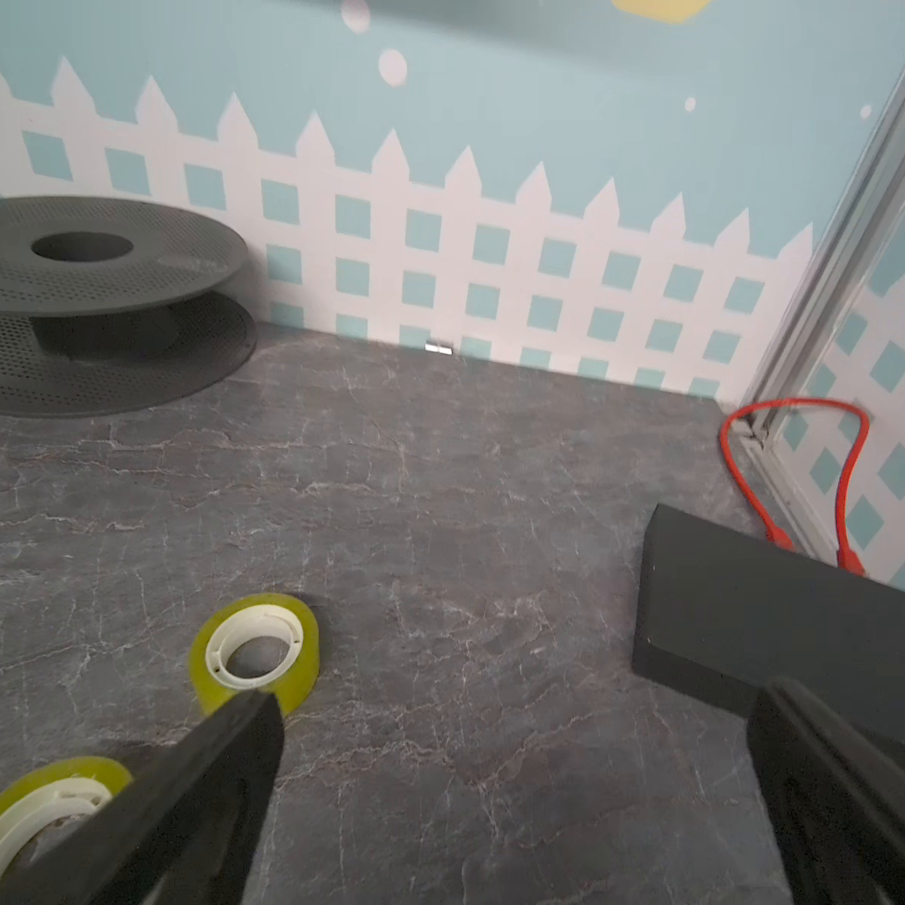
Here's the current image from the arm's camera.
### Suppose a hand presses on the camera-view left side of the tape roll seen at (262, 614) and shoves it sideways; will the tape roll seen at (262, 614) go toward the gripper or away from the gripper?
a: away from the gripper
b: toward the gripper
b

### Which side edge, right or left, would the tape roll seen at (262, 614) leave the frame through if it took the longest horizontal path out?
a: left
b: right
b

